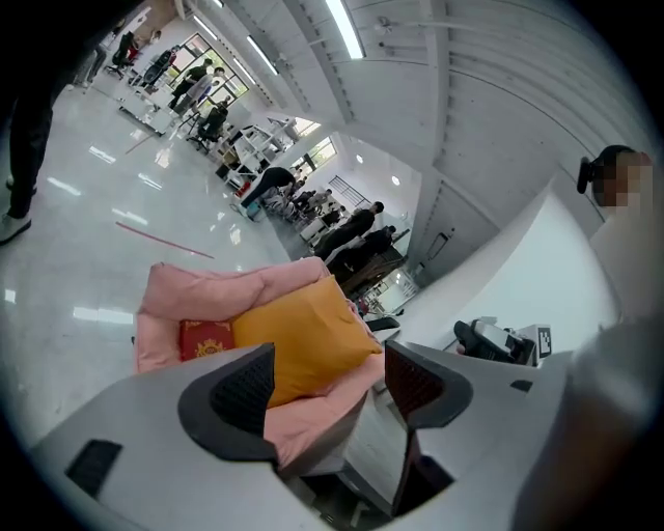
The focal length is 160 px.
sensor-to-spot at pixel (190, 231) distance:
1.3 metres
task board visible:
no
